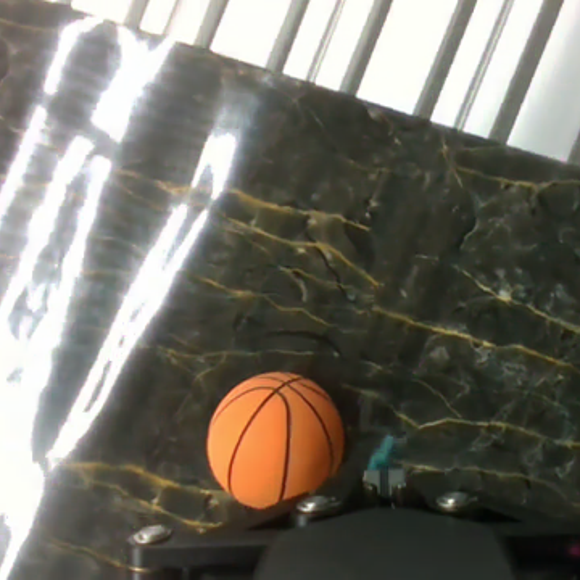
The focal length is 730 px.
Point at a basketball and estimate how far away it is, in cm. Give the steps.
Pixel: (276, 426)
Opposite edges: (208, 461), (337, 412)
Size in the image = √((337 − 208)² + (461 − 412)²) = 138 px
Actual size ≈ 5.8 cm
Distance = focal length × actual size ÷ size in the image = 730 × 5.8 ÷ 138 = 30.7 cm
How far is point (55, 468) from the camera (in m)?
0.362
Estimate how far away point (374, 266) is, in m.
0.360
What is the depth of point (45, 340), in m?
0.367
